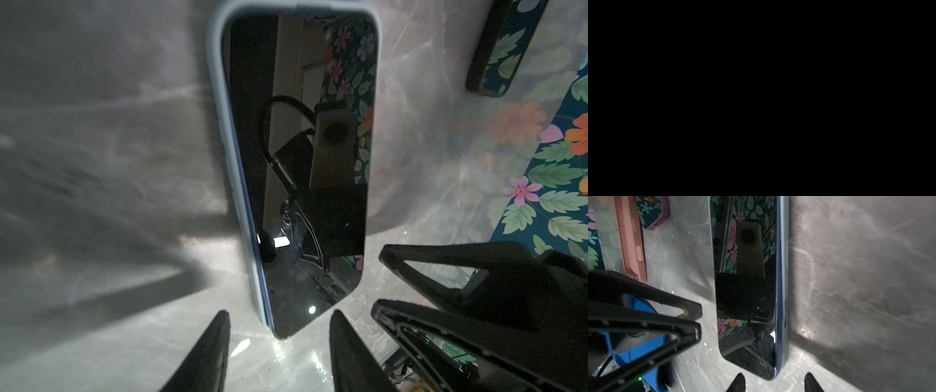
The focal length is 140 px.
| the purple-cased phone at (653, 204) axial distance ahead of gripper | 14.9 cm |
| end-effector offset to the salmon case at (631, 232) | 21.7 cm to the left, 8.2 cm up, 17.6 cm forward |
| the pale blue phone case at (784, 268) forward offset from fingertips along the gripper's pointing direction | 3.4 cm |
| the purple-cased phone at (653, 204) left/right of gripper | Left |
